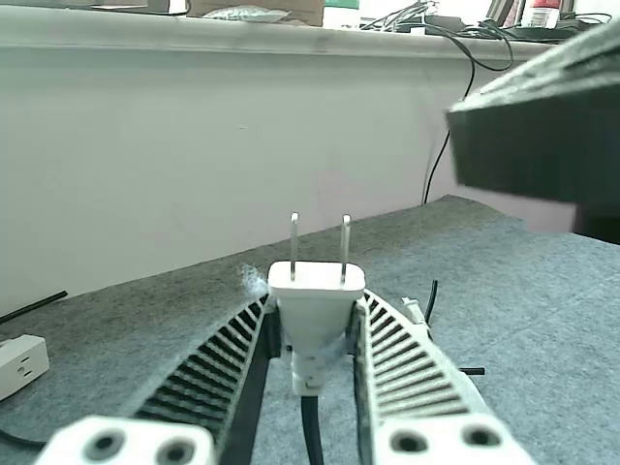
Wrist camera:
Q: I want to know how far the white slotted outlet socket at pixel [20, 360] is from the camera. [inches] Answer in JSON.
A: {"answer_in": 12.6}
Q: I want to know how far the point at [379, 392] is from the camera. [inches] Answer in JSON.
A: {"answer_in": 3.5}
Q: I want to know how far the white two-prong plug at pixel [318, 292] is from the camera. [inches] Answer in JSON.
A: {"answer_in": 4.7}
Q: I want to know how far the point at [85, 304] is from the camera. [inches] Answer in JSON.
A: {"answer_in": 17.3}
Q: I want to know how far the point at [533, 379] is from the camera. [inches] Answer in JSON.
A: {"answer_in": 13.4}
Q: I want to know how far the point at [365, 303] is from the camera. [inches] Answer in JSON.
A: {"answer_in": 4.7}
